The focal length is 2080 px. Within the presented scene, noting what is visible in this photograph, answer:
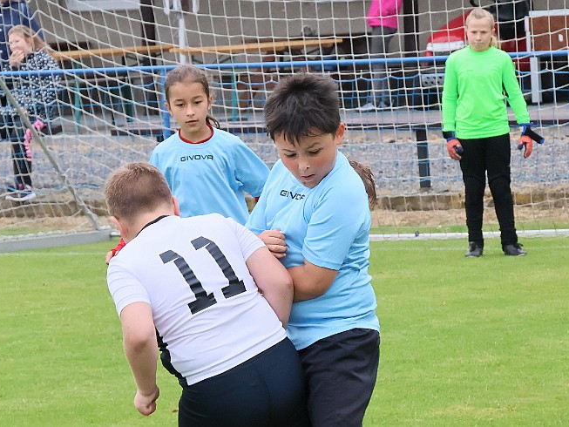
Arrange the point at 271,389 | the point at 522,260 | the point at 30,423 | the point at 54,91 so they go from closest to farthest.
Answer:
the point at 271,389
the point at 30,423
the point at 522,260
the point at 54,91

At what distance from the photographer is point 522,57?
1979 centimetres

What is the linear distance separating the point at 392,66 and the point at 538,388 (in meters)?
14.8

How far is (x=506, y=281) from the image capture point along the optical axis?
13.1m

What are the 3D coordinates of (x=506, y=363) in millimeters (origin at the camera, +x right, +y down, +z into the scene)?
(997, 674, 9339)

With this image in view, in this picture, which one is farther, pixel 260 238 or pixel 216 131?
pixel 216 131

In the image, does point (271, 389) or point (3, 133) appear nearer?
point (271, 389)

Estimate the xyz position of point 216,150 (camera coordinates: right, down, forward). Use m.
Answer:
(-0.31, -0.29, 9.56)

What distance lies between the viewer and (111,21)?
2531 cm

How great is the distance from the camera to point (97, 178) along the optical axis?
21588mm

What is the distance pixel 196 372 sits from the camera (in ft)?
17.1

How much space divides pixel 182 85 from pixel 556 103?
40.4 feet

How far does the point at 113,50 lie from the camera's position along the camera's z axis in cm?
2153

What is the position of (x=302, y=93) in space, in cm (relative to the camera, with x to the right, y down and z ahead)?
(5, -31, 540)

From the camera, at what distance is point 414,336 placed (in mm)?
10464

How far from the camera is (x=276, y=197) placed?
580 cm

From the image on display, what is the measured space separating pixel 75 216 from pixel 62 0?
513cm

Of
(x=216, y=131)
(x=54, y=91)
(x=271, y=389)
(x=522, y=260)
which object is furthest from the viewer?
(x=54, y=91)

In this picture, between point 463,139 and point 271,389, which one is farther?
point 463,139

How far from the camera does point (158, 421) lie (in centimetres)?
829

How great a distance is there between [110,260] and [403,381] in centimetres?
359

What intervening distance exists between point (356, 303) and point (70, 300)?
305 inches

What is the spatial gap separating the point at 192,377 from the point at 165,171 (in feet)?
14.7
